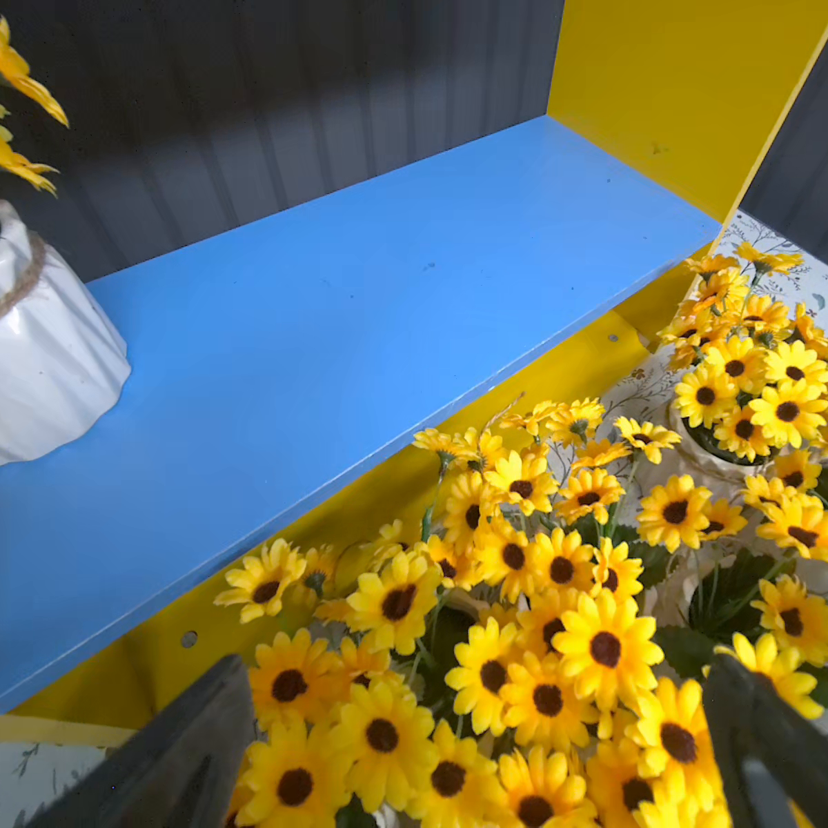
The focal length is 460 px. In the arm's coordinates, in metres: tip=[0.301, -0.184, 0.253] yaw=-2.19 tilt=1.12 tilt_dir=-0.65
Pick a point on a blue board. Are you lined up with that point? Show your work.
Blue board: pixel (320, 329)
Spot straight below the gripper: (459, 724)
Gap right in the picture ≈ -0.085 m
Gap up in the picture ≈ 0.188 m
Picture right, in the arm's axes = (cos(yaw), sin(yaw)) = (cos(-2.19), sin(-2.19)) = (-0.580, -0.814)
Picture up, in the arm's axes = (-sin(yaw), cos(yaw)) = (0.814, -0.580)
Move = gap right × picture right + gap up × picture up = -0.085 × (-0.580, -0.814) + 0.188 × (0.814, -0.580) = (0.202, -0.040) m
New position = tip + move = (0.301, -0.184) + (0.202, -0.040) = (0.503, -0.224) m
Distance to move = √(0.202² + (-0.040)²) = 0.206 m
Lined up (within 0.02 m)? 0.206 ≥ 0.02, so no
